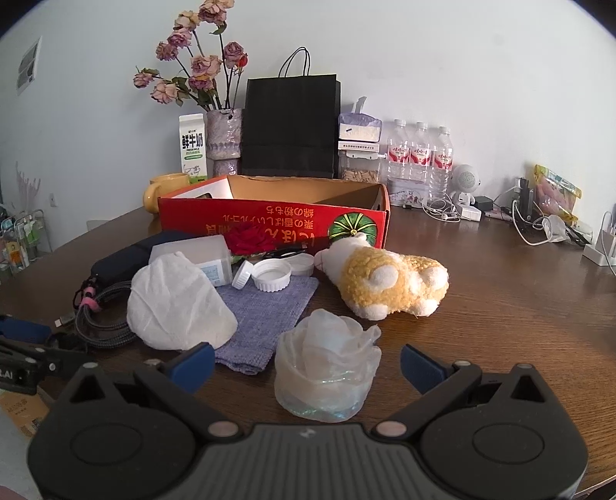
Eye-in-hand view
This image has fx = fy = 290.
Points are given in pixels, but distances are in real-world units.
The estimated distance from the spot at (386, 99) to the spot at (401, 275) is 0.680 m.
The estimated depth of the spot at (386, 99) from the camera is 0.667 m.
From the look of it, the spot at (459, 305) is 0.275 m from the camera.
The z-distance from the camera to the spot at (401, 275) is 0.225 m.
